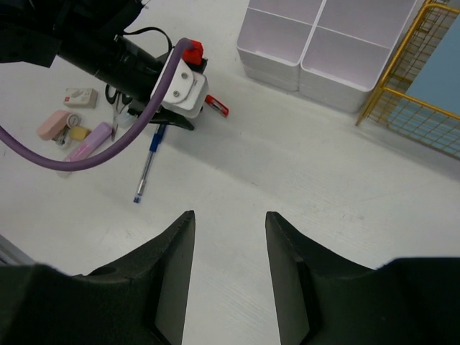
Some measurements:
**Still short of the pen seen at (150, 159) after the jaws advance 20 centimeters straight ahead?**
yep

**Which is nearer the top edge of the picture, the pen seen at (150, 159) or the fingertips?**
the pen seen at (150, 159)

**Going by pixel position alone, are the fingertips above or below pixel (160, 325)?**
above

